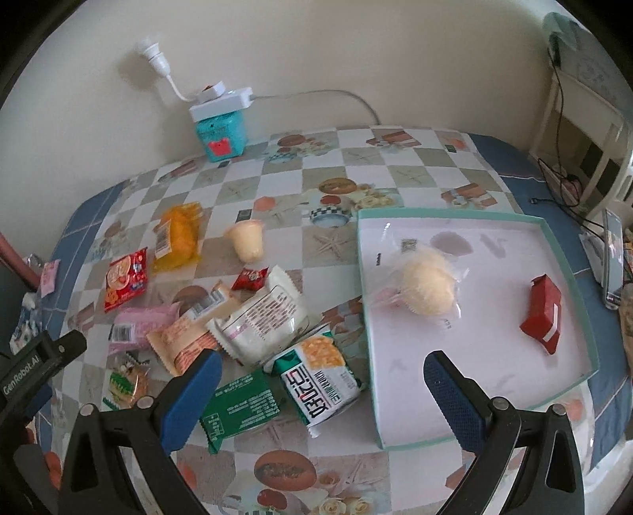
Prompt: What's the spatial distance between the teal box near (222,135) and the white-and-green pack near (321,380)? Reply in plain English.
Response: About 410 mm, straight-line.

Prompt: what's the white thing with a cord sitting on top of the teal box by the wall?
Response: it looks like a power strip or extension socket with a plug in it.

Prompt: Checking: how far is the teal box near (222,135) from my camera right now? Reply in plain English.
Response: It's roughly 347 mm from the lens.

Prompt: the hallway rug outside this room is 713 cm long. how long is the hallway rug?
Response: the hallway rug is 713 cm long.

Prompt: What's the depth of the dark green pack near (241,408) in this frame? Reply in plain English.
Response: Its depth is about 165 mm.

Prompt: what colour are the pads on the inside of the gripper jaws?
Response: the pads are blue.

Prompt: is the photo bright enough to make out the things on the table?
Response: yes, it's lit well enough to see the items on the table clearly.

